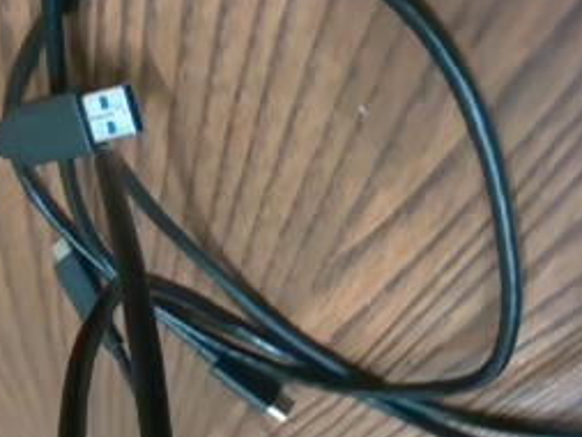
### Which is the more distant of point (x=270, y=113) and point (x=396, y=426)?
Point (x=396, y=426)

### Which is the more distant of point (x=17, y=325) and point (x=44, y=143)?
Point (x=17, y=325)

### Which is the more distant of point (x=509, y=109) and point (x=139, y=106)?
Point (x=139, y=106)

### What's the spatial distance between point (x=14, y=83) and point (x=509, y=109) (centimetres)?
Around 13 centimeters

